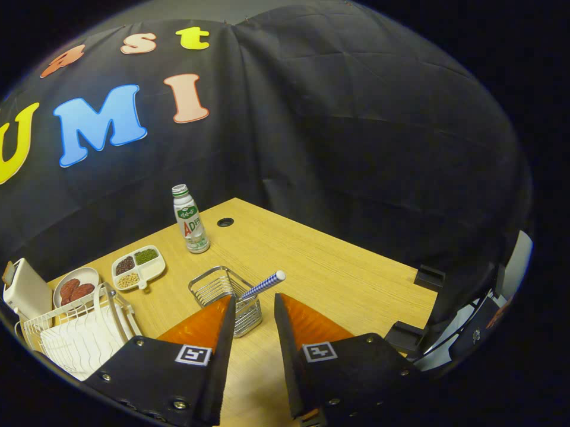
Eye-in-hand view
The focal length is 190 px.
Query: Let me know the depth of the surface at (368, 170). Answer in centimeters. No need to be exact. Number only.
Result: 68
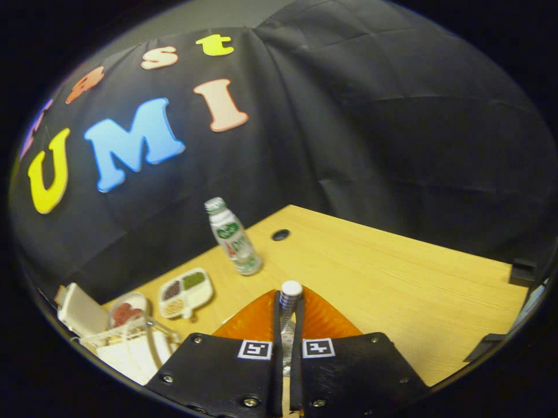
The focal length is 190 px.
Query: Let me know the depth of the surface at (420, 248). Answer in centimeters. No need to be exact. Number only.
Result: 29
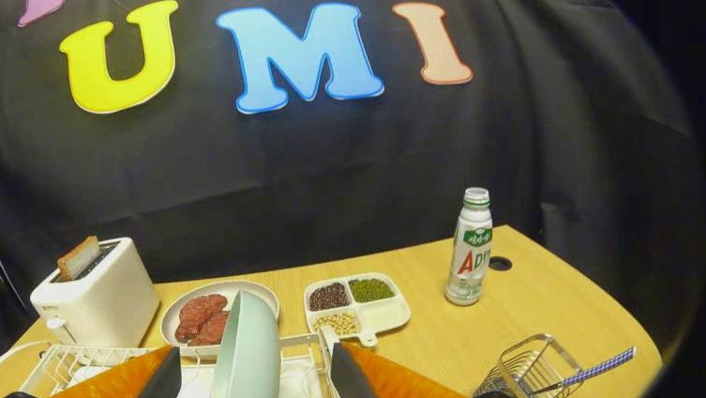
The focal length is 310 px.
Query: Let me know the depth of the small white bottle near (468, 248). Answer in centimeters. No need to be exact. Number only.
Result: 43
